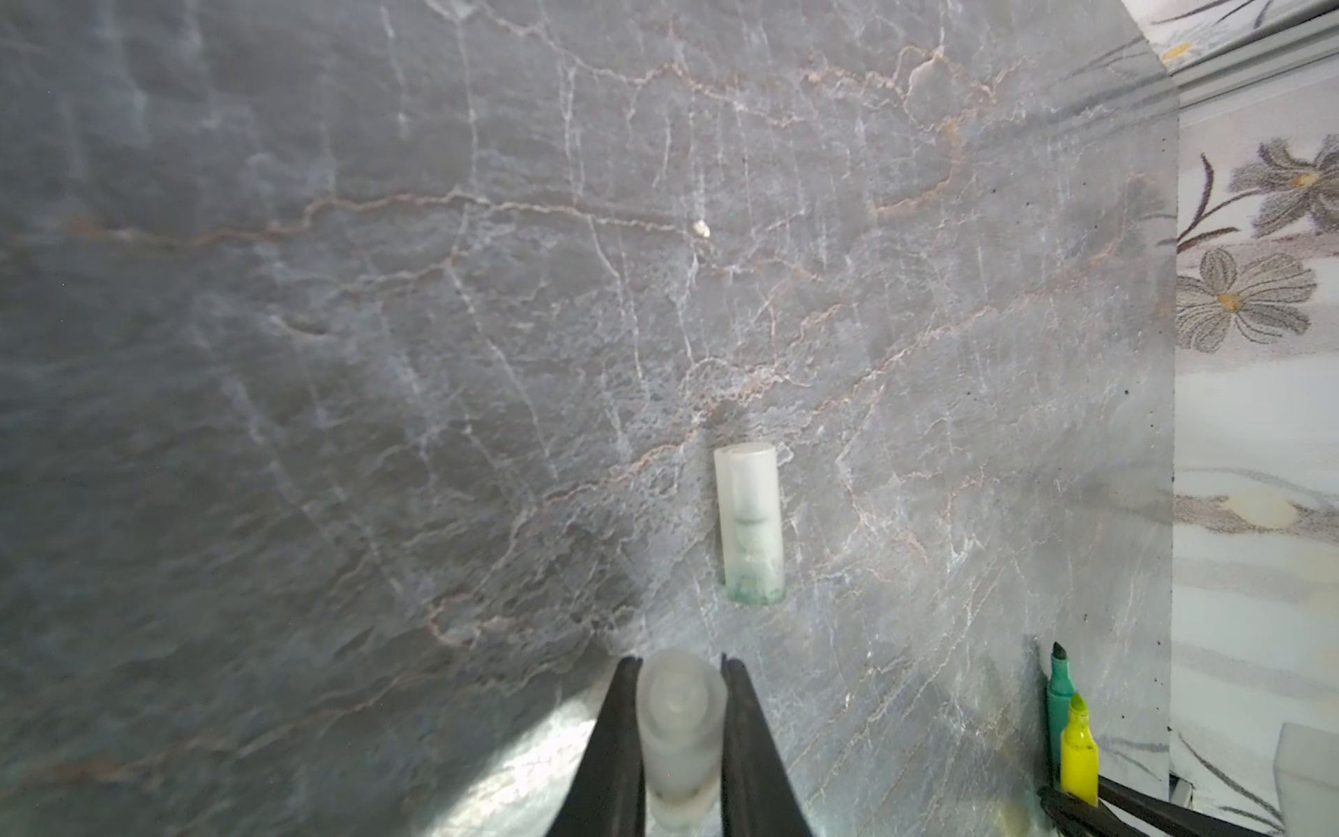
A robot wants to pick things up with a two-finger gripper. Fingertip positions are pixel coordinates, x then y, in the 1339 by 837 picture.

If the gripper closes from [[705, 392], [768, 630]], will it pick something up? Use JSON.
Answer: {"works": true}

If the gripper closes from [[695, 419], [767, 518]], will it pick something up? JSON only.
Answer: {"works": false, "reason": "slips"}

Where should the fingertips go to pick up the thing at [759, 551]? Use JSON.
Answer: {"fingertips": [[716, 354], [752, 672]]}

